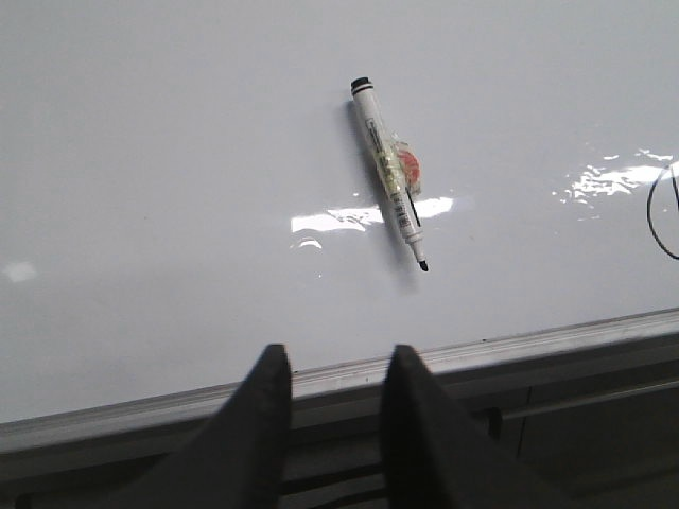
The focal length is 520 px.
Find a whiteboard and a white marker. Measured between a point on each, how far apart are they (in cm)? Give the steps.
Whiteboard: at (192, 222), depth: about 35.3 cm
White marker: at (380, 142), depth: about 35.0 cm
Difference in the image plane: about 13.7 cm
Depth difference = 35.3 - 35.0 = 0.3 cm
Total distance = sqrt(difference in the image plane^2 + depth difference^2) = sqrt(13.7^2 + 0.3^2) = 13.7 cm
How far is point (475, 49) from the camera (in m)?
0.39
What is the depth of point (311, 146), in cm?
36.7
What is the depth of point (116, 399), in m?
0.34
